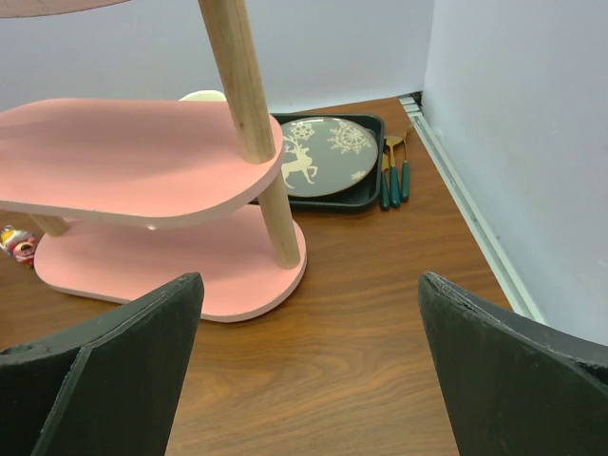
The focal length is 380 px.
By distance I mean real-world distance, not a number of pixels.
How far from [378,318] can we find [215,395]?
0.198 m

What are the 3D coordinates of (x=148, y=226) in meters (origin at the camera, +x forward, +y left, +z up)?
(0.313, 0.137, 0.006)

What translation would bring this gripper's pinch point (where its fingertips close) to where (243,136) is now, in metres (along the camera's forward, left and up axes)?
(0.164, 0.056, 0.100)

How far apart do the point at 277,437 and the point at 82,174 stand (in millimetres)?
315

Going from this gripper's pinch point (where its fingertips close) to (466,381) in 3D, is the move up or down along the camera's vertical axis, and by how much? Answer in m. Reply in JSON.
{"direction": "down", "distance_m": 0.023}

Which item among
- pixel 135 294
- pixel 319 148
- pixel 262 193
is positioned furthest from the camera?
pixel 319 148

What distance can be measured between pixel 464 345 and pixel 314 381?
1.040 ft

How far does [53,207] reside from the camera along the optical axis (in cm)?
33.0

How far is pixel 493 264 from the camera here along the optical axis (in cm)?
46.7

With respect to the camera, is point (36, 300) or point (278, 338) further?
point (36, 300)

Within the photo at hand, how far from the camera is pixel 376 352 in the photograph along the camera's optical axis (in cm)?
40.7

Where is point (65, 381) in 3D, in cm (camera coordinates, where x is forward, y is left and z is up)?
(6.8, 4.5, -2.7)

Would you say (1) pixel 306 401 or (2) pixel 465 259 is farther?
(2) pixel 465 259

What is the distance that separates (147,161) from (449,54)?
529mm

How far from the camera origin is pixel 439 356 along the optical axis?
4.91 inches

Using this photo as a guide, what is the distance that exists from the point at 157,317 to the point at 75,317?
1.515ft

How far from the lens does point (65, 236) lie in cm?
53.9

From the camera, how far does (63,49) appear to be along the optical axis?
2.085 feet

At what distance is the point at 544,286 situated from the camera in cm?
45.0

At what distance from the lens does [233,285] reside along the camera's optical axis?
17.76 inches

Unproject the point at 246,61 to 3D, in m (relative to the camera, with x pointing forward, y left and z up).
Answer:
(0.267, 0.047, 0.124)

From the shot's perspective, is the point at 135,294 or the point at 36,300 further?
the point at 36,300

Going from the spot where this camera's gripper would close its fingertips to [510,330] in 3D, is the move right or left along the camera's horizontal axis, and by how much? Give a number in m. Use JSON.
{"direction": "right", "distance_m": 0.047}

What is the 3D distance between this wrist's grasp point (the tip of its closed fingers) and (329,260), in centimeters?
34.8

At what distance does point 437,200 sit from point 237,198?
341 mm

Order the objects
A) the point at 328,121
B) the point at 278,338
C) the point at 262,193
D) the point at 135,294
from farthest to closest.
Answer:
the point at 328,121 → the point at 135,294 → the point at 278,338 → the point at 262,193

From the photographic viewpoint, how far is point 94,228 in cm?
54.3
